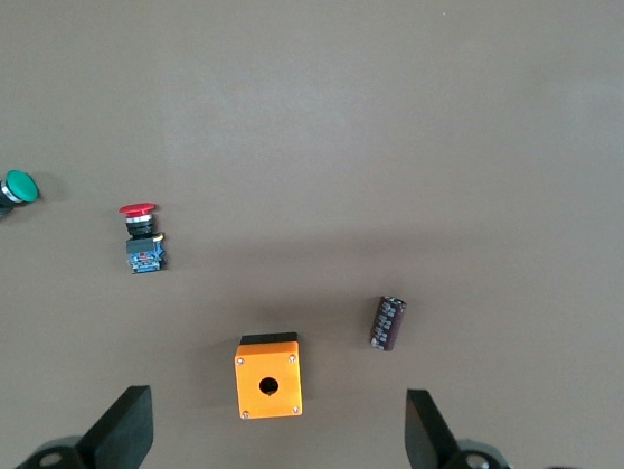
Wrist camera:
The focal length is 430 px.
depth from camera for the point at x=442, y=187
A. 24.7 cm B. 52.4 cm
B.
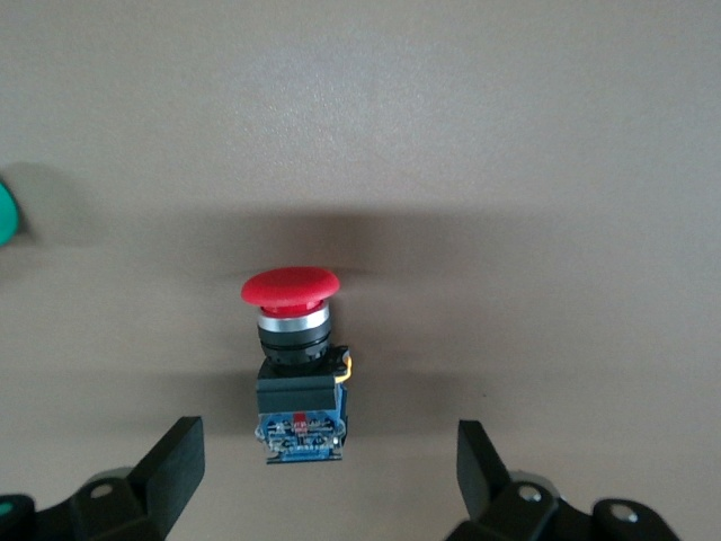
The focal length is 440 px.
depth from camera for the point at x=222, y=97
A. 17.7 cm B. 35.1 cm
A.
